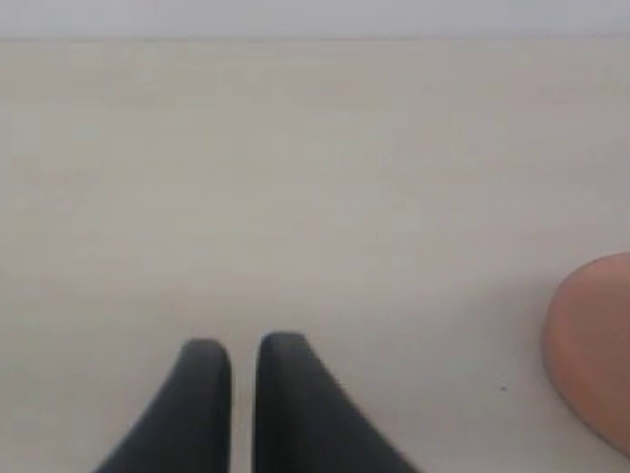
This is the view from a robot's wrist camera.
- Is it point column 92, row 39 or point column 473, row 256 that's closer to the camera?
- Point column 473, row 256, I think.
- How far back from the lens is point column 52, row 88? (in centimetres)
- Depth: 58.6 centimetres.
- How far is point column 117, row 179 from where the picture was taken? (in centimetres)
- 49.6 centimetres or so.
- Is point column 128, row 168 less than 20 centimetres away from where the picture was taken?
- Nope
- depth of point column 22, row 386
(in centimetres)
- Point column 22, row 386 sits about 36.3 centimetres away.
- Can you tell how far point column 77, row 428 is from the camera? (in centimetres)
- Maybe 34.7 centimetres.
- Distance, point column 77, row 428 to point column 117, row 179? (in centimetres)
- Somewhere around 18.4 centimetres.
